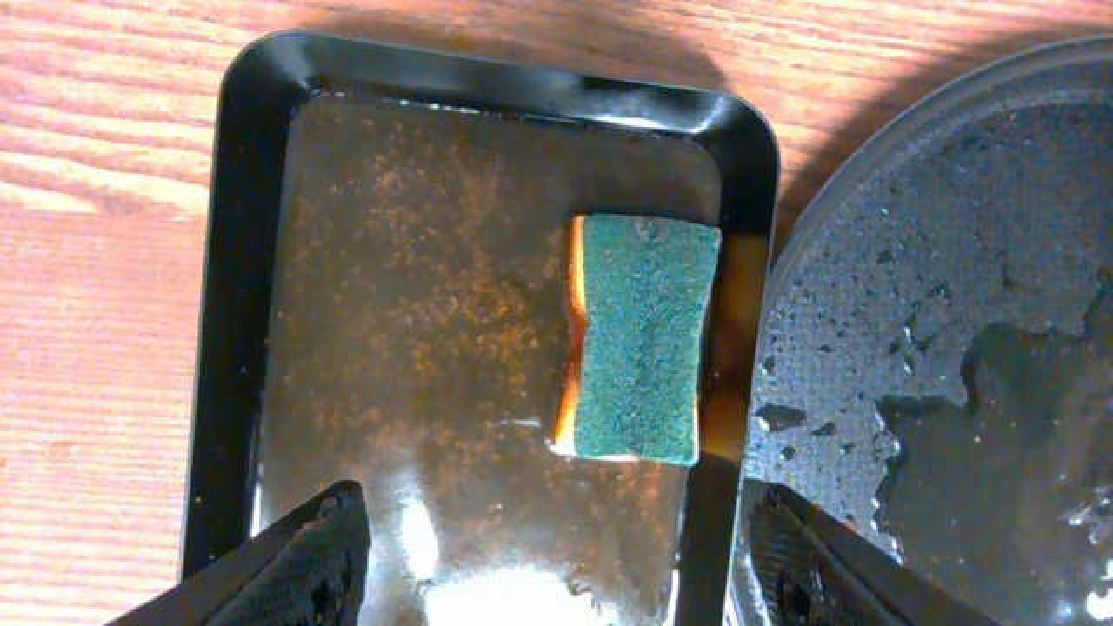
Would pulling the round tray at pixel 974,348 to the left bring it closer to the centre of the photo?
=> yes
If only the left half of the picture were blacked out, would the rectangular black tray at pixel 235,313 be mostly blacked out too?
=> yes
If the round tray at pixel 974,348 were pushed a little toward the left edge of the frame, would it get farther from the centre?
=> no
Panning which way, right or left, would bring the rectangular black tray at pixel 235,313 through the centre of the view before it exits?
=> left
